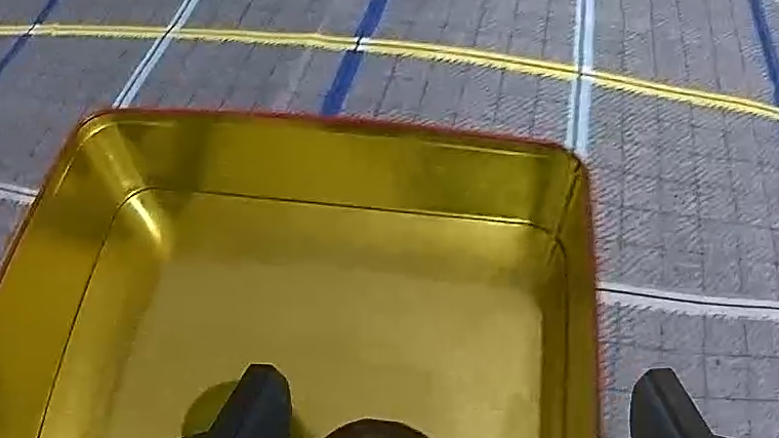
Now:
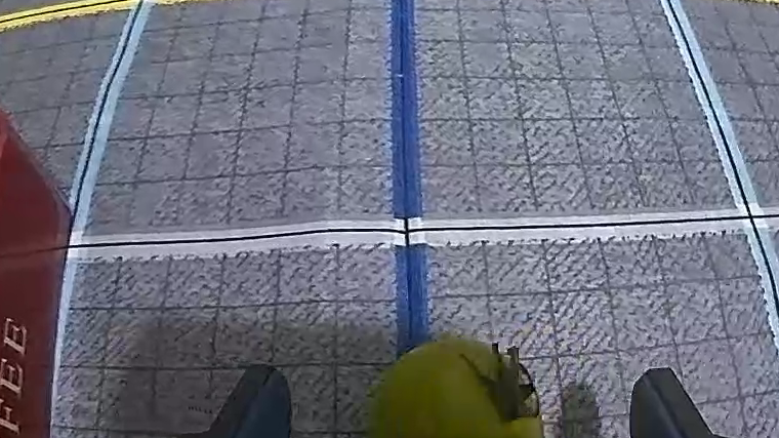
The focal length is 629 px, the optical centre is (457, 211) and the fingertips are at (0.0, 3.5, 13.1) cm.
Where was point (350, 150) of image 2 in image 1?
out of view
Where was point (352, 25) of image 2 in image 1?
[761, 150]
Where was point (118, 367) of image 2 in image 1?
[627, 391]
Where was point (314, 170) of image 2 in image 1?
[758, 262]
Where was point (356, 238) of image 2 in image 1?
out of view
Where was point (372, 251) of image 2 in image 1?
out of view
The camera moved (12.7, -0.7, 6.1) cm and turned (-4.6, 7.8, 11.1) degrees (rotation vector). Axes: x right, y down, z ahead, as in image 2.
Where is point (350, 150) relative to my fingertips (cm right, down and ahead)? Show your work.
Match in image 1: out of view, so can't triangulate
Estimated depth ~ 18.1 cm
Right of the camera = (x - centre x) * depth / focal length = (350 - 457) * 18.1 / 629 = -3.1 cm
Down from the camera = (y - centre y) * depth / focal length = (150 - 211) * 18.1 / 629 = -1.8 cm
From the fingertips = (right, down, depth) - fingertips = (-3.1, -1.8, 18.1) - (0.0, 3.5, 13.1) = (-3.1, -5.3, 5.0) cm
Between the fingers? no
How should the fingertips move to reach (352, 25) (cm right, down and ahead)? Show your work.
Match in image 1: (761, 150)
Lens distortion: too large to triangulate
Estimated depth ~ 20.9 cm
Right of the camera ~ -3.6 cm
Down from the camera ~ -6.4 cm
From the fingertips = (right, down, depth) - fingertips = (-3.6, -6.4, 20.9) - (0.0, 3.5, 13.1) = (-3.6, -9.9, 7.8) cm
Between the fingers? no
